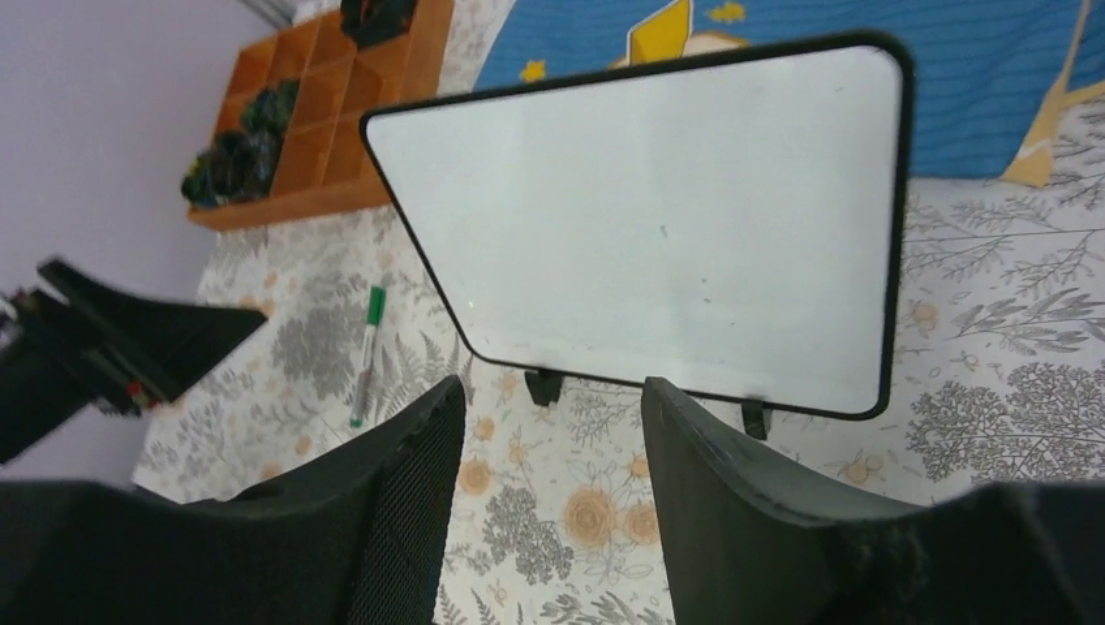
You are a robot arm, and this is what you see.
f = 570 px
1. Looking at this photo, what's the depth of the whiteboard? Reply in plain English.
Depth: 11.5in.
2. How far from the camera would you say the green marker cap is? Reply in plain English.
I'd say 22.1in.
3. length the whiteboard please
Reply in plain English.
About 11.5in.
